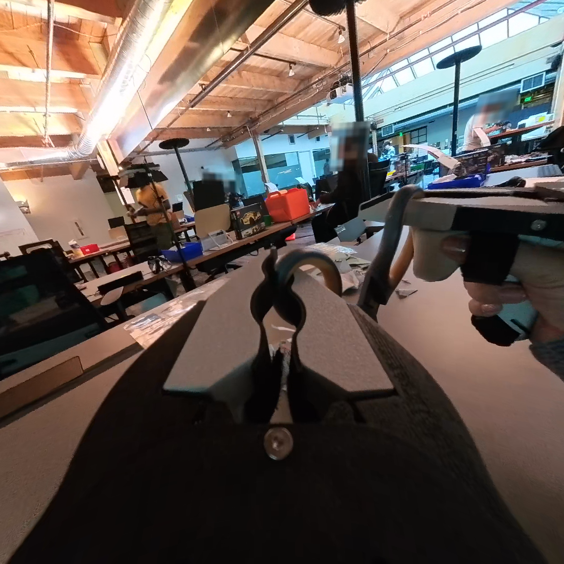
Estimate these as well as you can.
Prompt: Looking at this photo, is the surface at (364, 33) farther from the camera than the surface at (351, 213)? True or false?
Response: true

Prompt: Which is nearer in depth, the surface at (358, 353) or the surface at (511, 402)?
Response: surface at (358, 353)

Prompt: Is the surface at (517, 392) less than 13 cm out from the lens? True or false?
Response: false

Prompt: Which has the lower depth value, the surface at (59, 7) or the surface at (4, 272)?
Response: surface at (4, 272)

